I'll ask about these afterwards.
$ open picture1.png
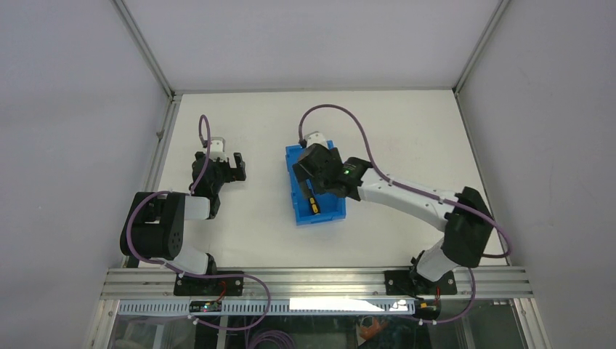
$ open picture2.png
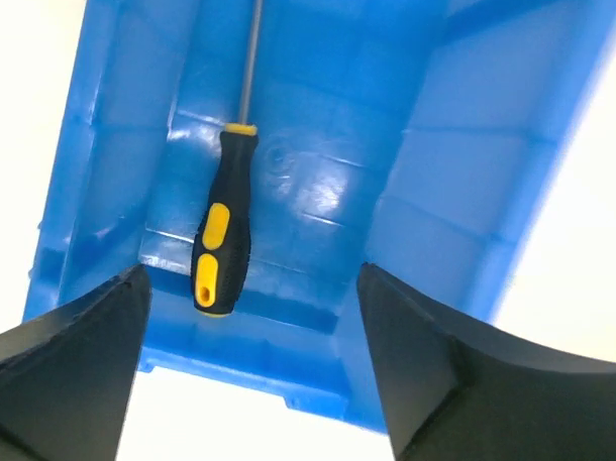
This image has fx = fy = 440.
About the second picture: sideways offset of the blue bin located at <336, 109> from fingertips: Right: 4.4 centimeters.
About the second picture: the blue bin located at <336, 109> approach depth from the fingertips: 11.9 centimeters.
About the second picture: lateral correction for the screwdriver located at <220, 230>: Left: 1.9 centimeters.
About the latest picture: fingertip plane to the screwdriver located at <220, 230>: 6.0 centimeters.
